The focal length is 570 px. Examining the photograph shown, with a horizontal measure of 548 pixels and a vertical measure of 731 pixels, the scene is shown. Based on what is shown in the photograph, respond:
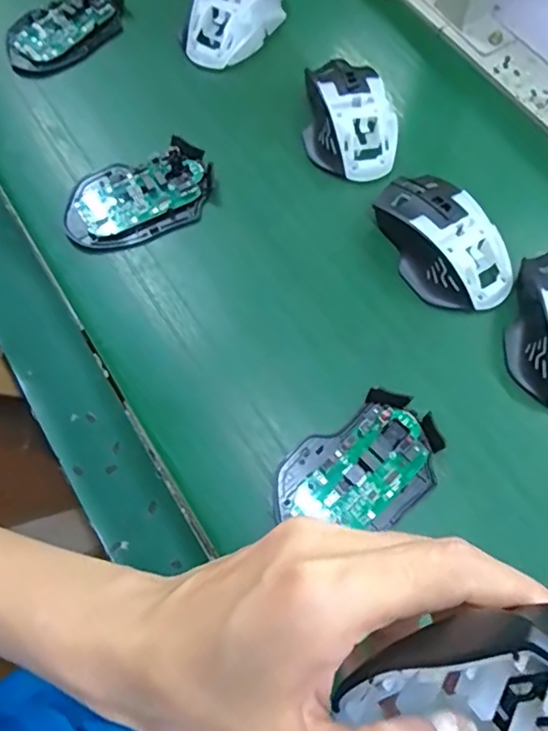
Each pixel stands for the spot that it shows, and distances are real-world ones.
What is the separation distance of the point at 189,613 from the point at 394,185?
34.7cm

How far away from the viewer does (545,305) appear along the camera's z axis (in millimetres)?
366

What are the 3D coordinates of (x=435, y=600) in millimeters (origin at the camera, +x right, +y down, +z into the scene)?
(43, 62, 150)

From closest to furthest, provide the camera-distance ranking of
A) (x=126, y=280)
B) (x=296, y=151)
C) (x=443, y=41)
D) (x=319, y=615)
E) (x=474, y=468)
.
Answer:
1. (x=319, y=615)
2. (x=474, y=468)
3. (x=126, y=280)
4. (x=296, y=151)
5. (x=443, y=41)

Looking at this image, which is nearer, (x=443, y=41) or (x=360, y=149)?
(x=360, y=149)

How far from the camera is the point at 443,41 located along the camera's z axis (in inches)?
19.85

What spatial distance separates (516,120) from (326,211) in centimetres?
19.3

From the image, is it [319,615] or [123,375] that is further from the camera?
[123,375]

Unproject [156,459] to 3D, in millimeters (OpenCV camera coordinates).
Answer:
(-77, 61, 369)

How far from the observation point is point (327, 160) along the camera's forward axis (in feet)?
1.452

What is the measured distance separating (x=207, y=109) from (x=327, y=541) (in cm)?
44.1

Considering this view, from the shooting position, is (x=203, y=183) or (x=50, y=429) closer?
(x=50, y=429)

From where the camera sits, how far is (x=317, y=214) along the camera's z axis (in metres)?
0.434

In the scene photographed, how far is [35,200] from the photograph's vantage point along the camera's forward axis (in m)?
0.448

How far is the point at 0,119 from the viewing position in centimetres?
47.7

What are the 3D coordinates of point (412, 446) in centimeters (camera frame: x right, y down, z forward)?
(8.5, 5.0, 35.0)

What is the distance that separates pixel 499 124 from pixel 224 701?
1.612 ft

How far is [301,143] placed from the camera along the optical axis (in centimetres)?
45.3

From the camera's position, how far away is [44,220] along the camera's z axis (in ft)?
1.428

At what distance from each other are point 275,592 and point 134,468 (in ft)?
0.732

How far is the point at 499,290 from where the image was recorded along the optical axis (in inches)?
15.67

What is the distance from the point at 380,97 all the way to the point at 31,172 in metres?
0.285

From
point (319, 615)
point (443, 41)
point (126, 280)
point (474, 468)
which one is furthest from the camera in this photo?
point (443, 41)
